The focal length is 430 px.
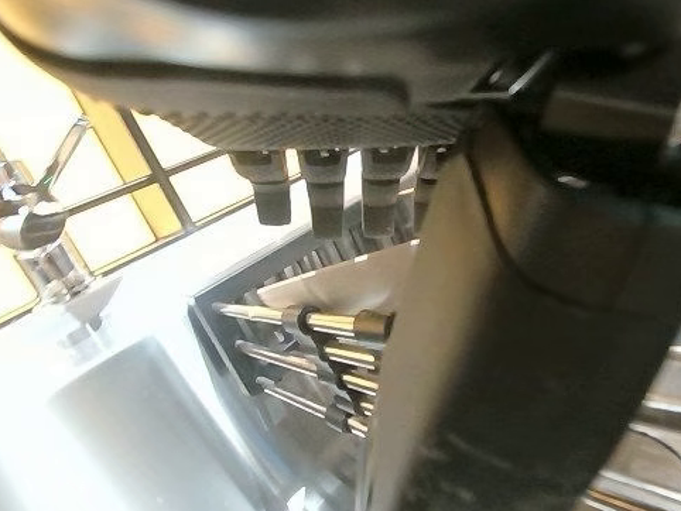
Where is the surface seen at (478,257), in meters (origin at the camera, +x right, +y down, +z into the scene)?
(0.018, 0.000, 0.056)

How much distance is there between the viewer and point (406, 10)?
0.161 ft

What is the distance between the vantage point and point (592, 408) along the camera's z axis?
2.27 inches

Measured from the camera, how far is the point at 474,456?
6.7 cm

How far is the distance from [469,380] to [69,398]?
1.017 feet

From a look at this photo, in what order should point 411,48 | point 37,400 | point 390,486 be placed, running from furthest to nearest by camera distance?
point 37,400 > point 390,486 > point 411,48

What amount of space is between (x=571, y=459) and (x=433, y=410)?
0.021 metres

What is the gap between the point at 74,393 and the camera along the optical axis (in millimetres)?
291

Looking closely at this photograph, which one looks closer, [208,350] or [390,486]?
[390,486]

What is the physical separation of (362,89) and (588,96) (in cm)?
2.8

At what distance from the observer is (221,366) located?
34.9 cm

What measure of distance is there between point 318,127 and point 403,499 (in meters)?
0.068

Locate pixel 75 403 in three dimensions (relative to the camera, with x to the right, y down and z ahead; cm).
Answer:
(-17.5, 9.8, 29.0)

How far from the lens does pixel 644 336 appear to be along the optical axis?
2.05 inches

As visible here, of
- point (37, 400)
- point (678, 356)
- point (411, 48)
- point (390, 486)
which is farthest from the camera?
point (37, 400)

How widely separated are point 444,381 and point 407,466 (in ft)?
0.069

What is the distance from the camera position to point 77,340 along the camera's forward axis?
30.7 cm

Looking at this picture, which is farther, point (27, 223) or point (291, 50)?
point (27, 223)

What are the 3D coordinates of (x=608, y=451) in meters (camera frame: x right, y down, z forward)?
(0.039, 0.028, 0.060)

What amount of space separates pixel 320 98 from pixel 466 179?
0.024 m

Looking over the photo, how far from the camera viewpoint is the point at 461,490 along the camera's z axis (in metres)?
0.071

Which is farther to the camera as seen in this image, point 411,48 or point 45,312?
point 45,312

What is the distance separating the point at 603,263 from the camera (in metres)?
0.049
